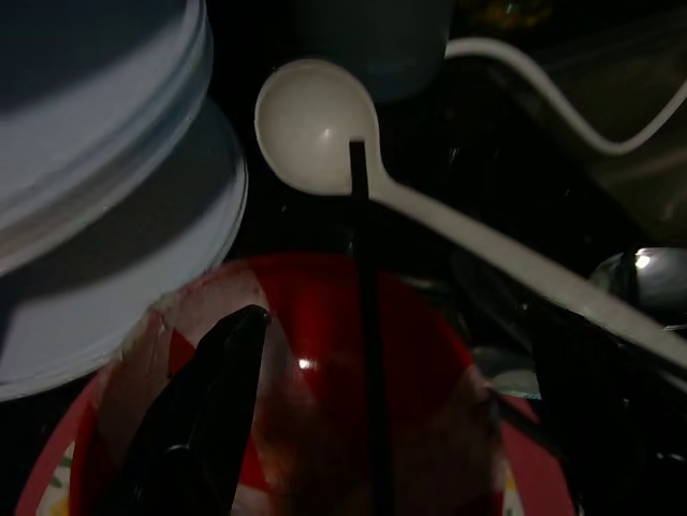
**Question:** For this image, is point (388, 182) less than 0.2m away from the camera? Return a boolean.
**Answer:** False

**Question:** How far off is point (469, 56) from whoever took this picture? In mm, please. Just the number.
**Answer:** 352

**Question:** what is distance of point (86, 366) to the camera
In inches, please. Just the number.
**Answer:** 7.9

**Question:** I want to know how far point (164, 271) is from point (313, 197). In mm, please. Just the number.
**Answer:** 97

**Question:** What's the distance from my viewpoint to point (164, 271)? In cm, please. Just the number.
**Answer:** 22.1

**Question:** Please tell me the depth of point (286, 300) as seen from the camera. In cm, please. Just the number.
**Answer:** 17.9

